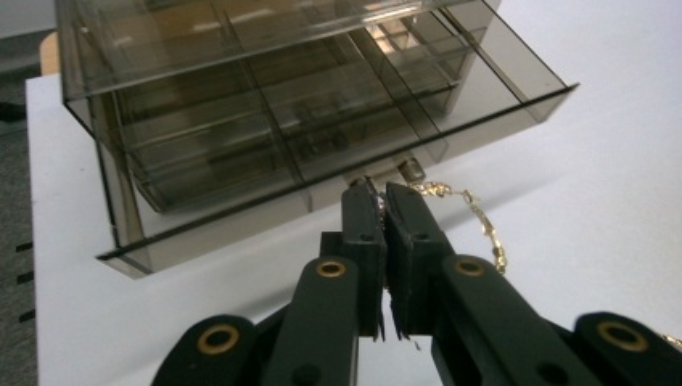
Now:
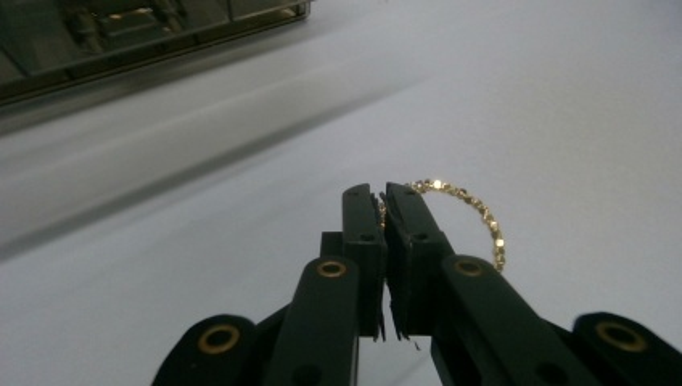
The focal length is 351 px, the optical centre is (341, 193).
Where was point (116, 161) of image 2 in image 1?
[310, 243]
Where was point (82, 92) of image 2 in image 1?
[279, 179]
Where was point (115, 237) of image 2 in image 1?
hidden
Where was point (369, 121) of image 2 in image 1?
[507, 219]
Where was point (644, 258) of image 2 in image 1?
out of view
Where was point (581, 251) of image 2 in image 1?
out of view
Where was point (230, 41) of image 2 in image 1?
[386, 136]
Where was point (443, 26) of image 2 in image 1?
[567, 125]
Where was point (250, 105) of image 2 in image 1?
hidden
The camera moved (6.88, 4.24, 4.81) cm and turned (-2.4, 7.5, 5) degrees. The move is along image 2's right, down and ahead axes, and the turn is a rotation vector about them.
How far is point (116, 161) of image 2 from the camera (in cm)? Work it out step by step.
In image 1: (310, 243)
Lens distortion: small
Without the rotation = (310, 243) rotated by (2.4, -7.5, -5) degrees = (267, 233)
Disparity in x = 267 − 116 = 151 px
Pixels from centre = 267 − 341 = -74 px
Depth = (focal length × move right − pixels from centre × move ahead) / disparity = (351 × 6.88 − (-74) × 4.81) / 151 = (2414.88 − (-355.94)) / 151 = 2770.82 / 151 = 18.3 cm
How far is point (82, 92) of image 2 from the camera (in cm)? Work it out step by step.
In image 1: (279, 179)
Lens distortion: small
Without the rotation = (279, 179) rotated by (2.4, -7.5, -5) degrees = (228, 171)
Disparity in x = 228 − 82 = 146 px
Pixels from centre = 228 − 341 = -113 px
Depth = (focal length × move right − pixels from centre × move ahead) / disparity = (351 × 6.88 − (-113) × 4.81) / 146 = (2414.88 − (-543.53)) / 146 = 2958.41 / 146 = 20.3 cm
